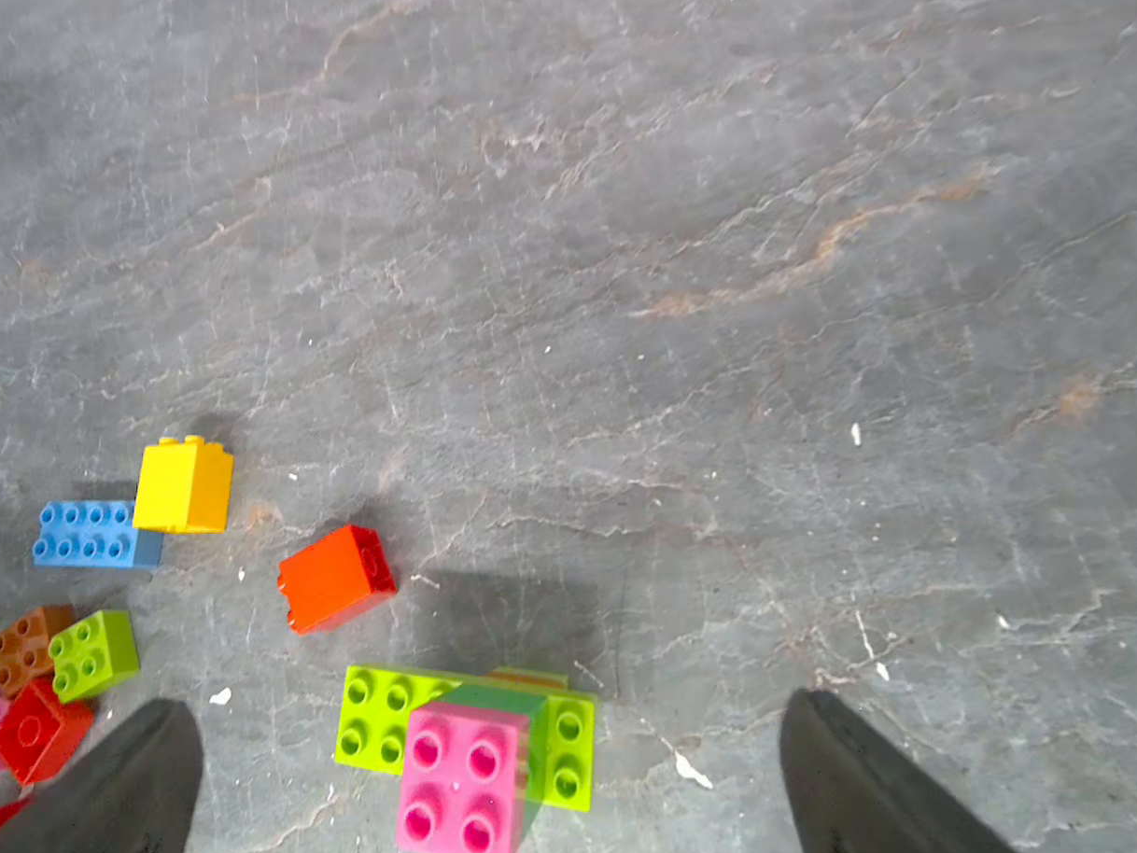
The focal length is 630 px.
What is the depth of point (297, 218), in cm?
38.8
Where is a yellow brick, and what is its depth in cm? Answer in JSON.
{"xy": [187, 470], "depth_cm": 31.7}
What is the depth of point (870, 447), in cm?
27.4
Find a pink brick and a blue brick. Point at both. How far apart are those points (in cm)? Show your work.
Pink brick: pixel (461, 812), depth ≈ 16.7 cm
Blue brick: pixel (88, 528), depth ≈ 33.5 cm
Gap in the image plane ≈ 20.9 cm
Depth gap = 33.5 − 16.7 = 16.8 cm
Distance = √(gap in the image plane² + depth gap²) = √(20.9² + 16.8²) = 26.8 cm
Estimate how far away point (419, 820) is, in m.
0.169
